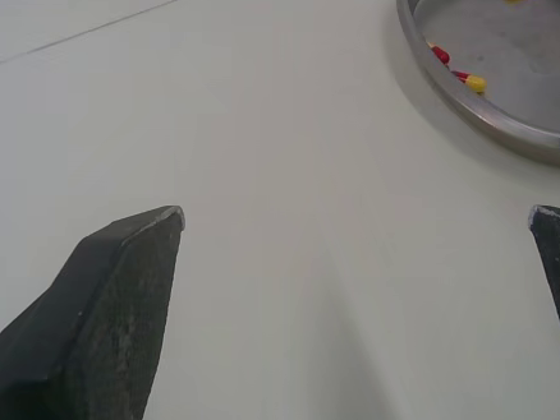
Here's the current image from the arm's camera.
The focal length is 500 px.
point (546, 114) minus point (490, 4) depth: -4.9 cm.
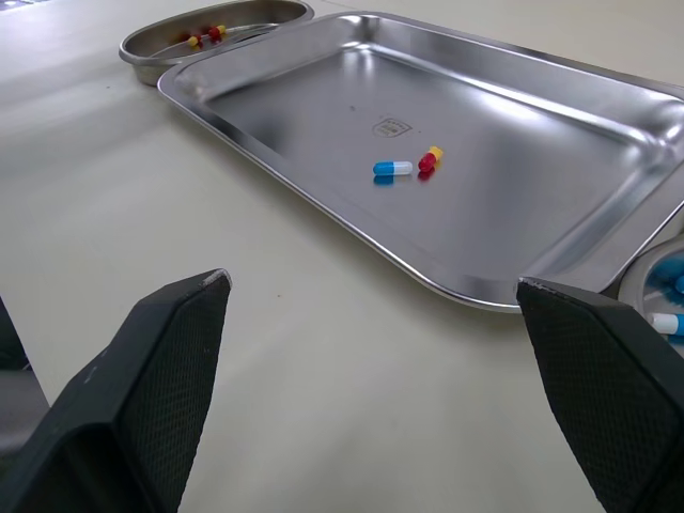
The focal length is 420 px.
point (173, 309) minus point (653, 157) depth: -15.6 cm.
